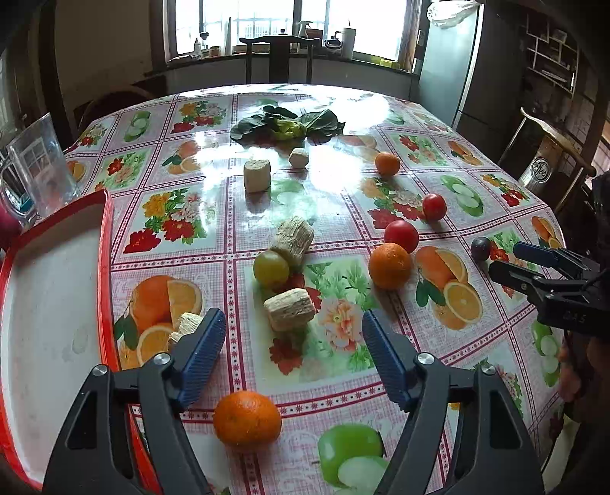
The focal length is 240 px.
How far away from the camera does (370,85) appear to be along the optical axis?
1288mm

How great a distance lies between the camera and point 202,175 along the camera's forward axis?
266 millimetres

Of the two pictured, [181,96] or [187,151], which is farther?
[181,96]

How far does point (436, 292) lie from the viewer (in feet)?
0.581

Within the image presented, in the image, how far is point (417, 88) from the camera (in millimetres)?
1263

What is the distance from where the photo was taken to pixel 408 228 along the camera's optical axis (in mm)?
186

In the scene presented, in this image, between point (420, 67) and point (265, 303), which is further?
point (420, 67)

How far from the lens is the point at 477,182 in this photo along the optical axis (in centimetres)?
28.0

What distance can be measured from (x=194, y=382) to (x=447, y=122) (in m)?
1.666

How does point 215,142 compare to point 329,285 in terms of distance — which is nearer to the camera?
point 329,285

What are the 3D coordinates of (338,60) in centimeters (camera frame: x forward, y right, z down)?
(113.9, 29.7, -123.2)

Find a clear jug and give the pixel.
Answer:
(40, 168)

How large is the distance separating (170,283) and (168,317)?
0.099 feet

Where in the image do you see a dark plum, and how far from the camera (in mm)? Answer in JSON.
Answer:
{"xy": [480, 248], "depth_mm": 194}

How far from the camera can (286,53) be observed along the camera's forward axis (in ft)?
3.356

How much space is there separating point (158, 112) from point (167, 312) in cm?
40.0

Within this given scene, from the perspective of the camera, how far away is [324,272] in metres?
0.186

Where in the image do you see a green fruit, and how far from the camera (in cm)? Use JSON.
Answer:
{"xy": [271, 269], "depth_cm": 16.1}

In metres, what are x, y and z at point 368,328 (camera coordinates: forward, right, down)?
(0.100, 0.035, 0.036)

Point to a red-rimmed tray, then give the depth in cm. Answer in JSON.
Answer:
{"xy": [107, 244], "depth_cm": 16.9}

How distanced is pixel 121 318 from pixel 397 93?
1.937 metres

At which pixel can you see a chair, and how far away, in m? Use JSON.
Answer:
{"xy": [280, 57], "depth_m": 1.037}
